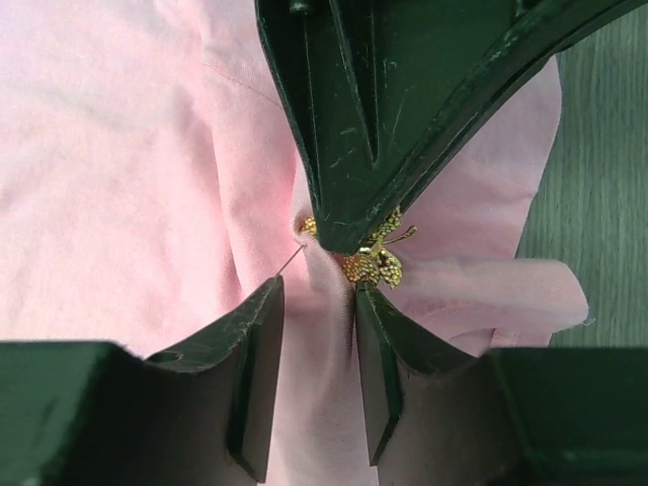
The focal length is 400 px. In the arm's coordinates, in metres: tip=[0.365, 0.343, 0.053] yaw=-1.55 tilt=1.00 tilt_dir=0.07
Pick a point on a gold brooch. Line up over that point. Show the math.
Gold brooch: at (375, 263)
Going straight down, the gripper lands at: (318, 290)
Error right in the picture ≈ 0.020 m
Error up in the picture ≈ 0.010 m
Picture right, in the arm's axes = (cos(yaw), sin(yaw)) = (cos(-1.55), sin(-1.55)) = (0.021, -1.000)
Picture up, in the arm's axes = (-sin(yaw), cos(yaw)) = (1.000, 0.021)
Move = error right × picture right + error up × picture up = 0.020 × (0.021, -1.000) + 0.010 × (1.000, 0.021) = (0.010, -0.020) m
New position = tip + move = (0.365, 0.343) + (0.010, -0.020) = (0.375, 0.323) m
Distance to move = √(0.010² + (-0.020)²) = 0.022 m
Lined up already (within 0.02 m)? 0.022 ≥ 0.02, so no
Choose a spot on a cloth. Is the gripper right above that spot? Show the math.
Cloth: at (154, 189)
Going straight down, the gripper lands at: (318, 290)
Error right in the picture ≈ -0.085 m
Error up in the picture ≈ 0.049 m
Picture right, in the arm's axes = (cos(yaw), sin(yaw)) = (cos(-1.55), sin(-1.55)) = (0.021, -1.000)
Picture up, in the arm's axes = (-sin(yaw), cos(yaw)) = (1.000, 0.021)
Move = error right × picture right + error up × picture up = -0.085 × (0.021, -1.000) + 0.049 × (1.000, 0.021) = (0.047, 0.086) m
New position = tip + move = (0.365, 0.343) + (0.047, 0.086) = (0.412, 0.429) m
Distance to move = √(0.047² + 0.086²) = 0.098 m
Lined up (within 0.02 m)? 0.098 ≥ 0.02, so no
